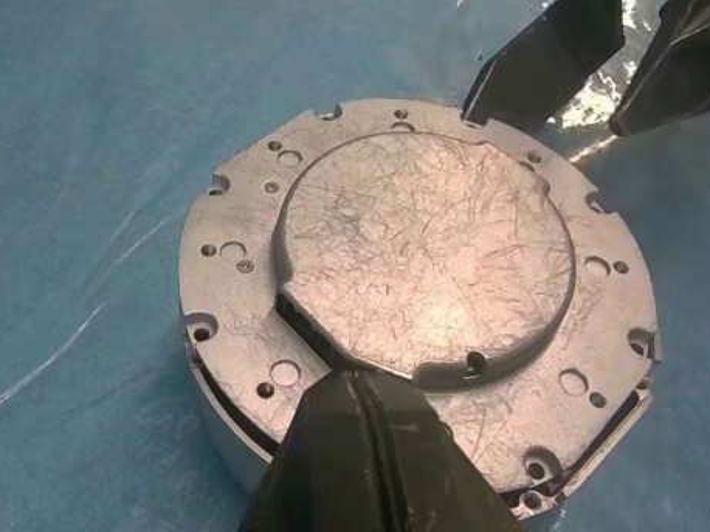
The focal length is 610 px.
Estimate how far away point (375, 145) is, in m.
0.130
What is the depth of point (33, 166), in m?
0.187
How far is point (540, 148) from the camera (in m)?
0.137
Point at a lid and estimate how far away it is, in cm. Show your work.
Position in the image: (428, 264)
Endpoints: (181, 276), (655, 328)
Apparent size = √((655 − 181)² + (328 − 276)²) = 477 px
Real size ≈ 9.1 cm
Distance from the camera = focal length × real size / apparent size = 610 × 9.1 / 477 = 11.6 cm
